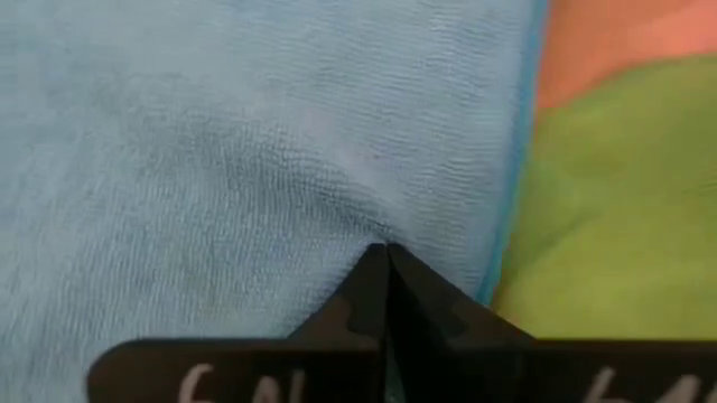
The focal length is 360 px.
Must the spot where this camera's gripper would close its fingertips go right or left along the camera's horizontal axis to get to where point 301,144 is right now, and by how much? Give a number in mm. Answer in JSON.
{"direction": "left", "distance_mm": 27}

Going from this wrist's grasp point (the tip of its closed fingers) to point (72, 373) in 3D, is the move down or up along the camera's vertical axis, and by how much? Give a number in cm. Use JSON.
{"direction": "down", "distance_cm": 2.9}

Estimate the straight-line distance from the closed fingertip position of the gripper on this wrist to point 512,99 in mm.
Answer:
62

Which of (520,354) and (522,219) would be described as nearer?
(520,354)

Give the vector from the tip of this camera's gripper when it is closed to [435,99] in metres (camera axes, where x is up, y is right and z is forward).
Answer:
(0.050, 0.013, 0.001)

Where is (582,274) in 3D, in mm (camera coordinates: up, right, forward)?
(-20, 63, 101)

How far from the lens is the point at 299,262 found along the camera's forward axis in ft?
0.340

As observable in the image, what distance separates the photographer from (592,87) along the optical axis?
114mm

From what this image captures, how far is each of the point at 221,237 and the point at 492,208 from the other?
79 mm

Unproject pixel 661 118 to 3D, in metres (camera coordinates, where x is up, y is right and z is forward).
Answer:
(0.026, 0.092, 0.109)

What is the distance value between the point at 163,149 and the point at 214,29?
3.9cm

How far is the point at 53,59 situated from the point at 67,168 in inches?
1.27

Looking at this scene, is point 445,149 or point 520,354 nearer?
point 520,354

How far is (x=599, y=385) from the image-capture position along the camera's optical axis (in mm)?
35

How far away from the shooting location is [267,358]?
34 millimetres

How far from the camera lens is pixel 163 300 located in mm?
102

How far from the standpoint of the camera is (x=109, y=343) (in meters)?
0.102

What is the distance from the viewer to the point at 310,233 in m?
0.105

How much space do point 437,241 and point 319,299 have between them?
38 millimetres

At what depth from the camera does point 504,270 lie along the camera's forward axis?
4.19 inches

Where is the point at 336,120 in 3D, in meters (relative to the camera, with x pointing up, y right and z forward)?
(0.024, -0.006, 0.108)

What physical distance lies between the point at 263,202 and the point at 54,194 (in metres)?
0.060

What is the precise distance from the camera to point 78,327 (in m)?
0.101

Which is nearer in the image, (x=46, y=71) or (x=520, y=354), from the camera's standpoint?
(x=520, y=354)
